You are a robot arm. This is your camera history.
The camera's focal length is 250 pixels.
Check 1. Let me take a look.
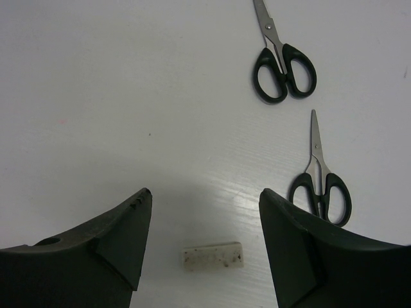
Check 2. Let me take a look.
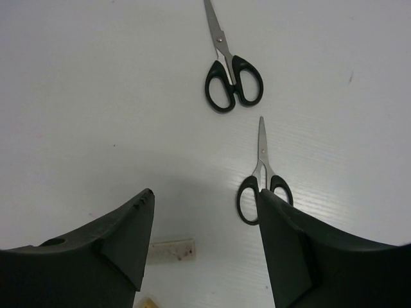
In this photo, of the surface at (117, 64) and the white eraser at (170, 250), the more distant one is the surface at (117, 64).
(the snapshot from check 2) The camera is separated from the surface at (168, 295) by 26 centimetres.
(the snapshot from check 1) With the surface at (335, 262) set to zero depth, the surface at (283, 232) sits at 4 centimetres.
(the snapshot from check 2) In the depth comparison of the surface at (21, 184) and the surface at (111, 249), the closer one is the surface at (111, 249).
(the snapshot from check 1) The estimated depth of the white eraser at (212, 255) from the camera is 22 centimetres.
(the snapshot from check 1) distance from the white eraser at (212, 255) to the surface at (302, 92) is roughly 18 centimetres
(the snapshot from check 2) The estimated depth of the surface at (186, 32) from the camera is 29 centimetres.
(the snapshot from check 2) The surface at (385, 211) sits 26 centimetres from the camera.
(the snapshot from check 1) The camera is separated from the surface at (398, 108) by 26 centimetres.
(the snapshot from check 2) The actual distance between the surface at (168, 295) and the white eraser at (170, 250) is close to 5 centimetres.
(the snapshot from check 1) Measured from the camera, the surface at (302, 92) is 25 centimetres away.
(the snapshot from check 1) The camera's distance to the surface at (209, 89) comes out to 26 centimetres.
